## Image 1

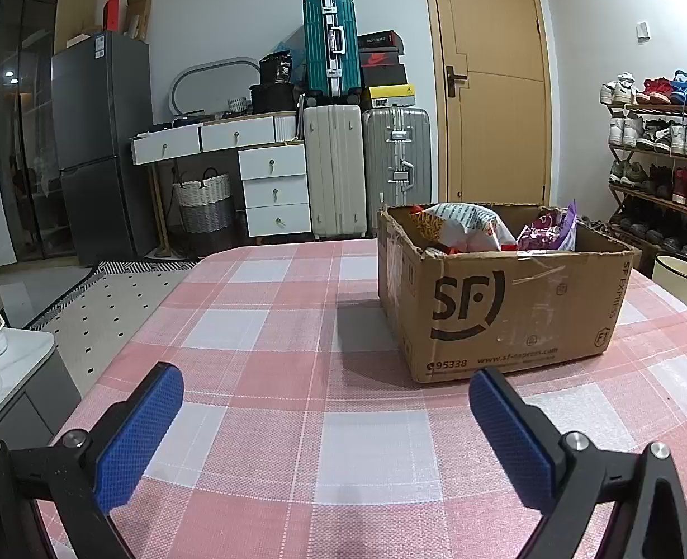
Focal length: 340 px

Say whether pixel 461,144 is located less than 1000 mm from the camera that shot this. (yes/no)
no

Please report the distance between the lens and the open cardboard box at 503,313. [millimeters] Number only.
242

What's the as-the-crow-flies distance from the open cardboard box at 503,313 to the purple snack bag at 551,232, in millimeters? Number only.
138

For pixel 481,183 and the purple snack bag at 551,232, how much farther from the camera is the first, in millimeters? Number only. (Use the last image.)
2277

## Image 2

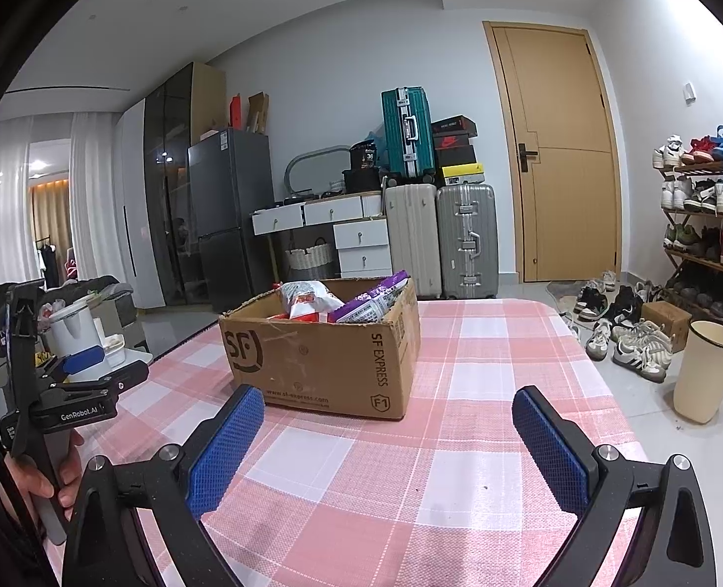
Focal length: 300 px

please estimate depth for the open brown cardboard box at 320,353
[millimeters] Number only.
278

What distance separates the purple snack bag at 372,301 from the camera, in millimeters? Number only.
321

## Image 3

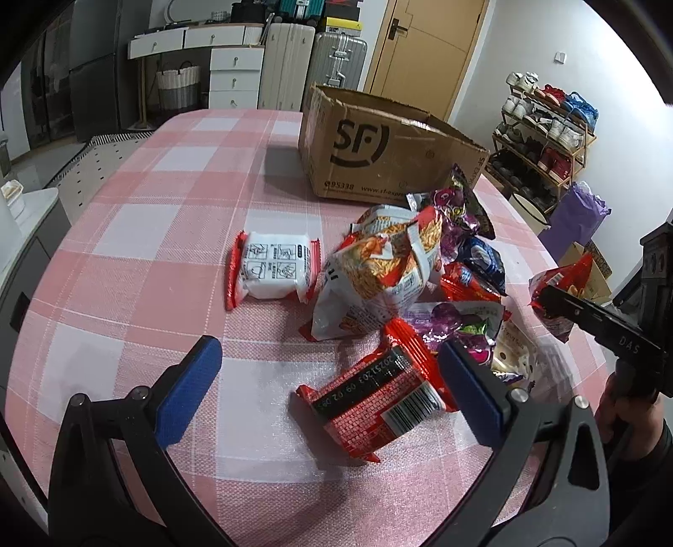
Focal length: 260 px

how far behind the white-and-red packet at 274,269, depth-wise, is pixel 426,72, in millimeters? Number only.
2012

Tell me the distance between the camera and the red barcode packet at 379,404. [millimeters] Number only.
128

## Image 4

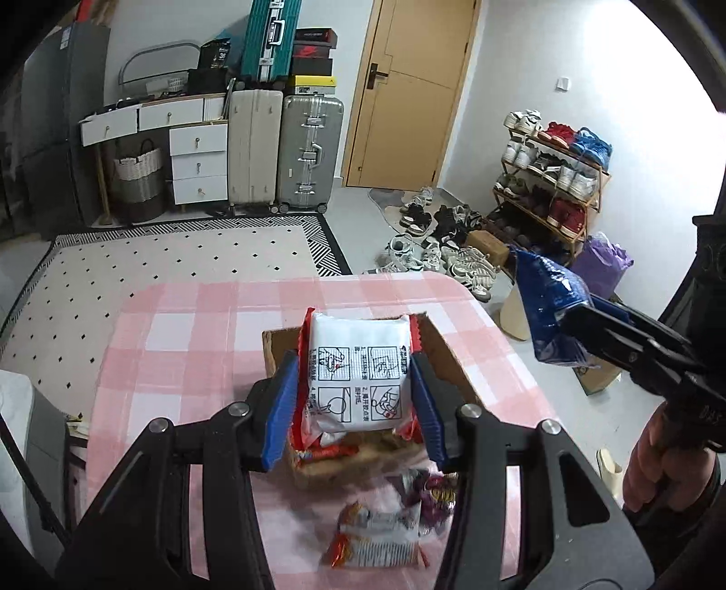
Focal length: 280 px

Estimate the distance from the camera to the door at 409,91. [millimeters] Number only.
2235

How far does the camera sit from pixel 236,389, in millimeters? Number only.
371

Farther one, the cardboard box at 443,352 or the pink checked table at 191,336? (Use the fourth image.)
pink checked table

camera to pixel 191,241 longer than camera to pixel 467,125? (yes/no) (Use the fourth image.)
no

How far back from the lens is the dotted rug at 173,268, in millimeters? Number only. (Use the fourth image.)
1349

